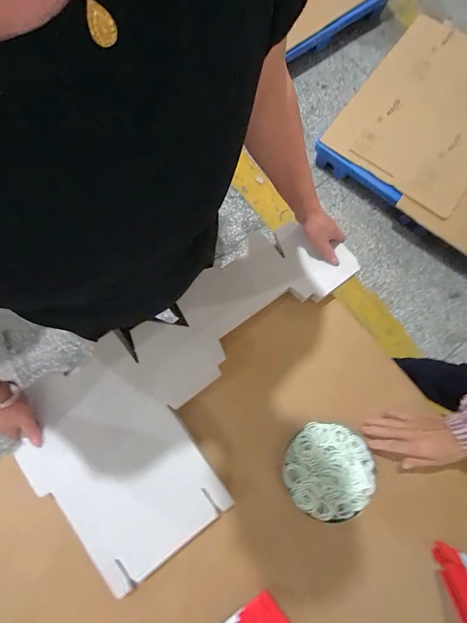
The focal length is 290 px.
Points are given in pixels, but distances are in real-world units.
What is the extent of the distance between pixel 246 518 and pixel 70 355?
102.0cm

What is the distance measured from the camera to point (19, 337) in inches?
48.13

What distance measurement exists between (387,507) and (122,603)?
52.0cm

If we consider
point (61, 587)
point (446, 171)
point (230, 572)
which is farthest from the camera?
point (446, 171)

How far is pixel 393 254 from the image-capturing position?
4.425 ft

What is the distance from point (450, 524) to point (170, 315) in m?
0.644

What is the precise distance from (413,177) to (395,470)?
4.490 ft

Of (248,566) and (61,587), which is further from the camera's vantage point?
(61,587)

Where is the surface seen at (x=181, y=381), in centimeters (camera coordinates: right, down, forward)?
(-9.5, 12.9, 53.6)

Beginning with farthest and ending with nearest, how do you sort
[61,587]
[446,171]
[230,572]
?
[446,171], [61,587], [230,572]

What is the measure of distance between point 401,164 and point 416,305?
2.327 ft

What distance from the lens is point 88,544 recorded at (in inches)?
18.81

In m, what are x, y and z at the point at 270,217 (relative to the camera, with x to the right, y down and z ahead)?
(0.174, -0.446, 1.385)

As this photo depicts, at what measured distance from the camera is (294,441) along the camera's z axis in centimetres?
54.8

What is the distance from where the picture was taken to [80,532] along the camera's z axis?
48.3 centimetres

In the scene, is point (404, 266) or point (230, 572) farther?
point (404, 266)

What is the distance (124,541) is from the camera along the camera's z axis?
485mm

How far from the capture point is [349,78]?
4.947ft

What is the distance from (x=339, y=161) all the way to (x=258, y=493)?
1.410 m

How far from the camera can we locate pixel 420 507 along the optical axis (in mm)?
545

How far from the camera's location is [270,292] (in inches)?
22.64

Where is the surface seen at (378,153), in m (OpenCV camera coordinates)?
(0.770, -0.836, 1.552)
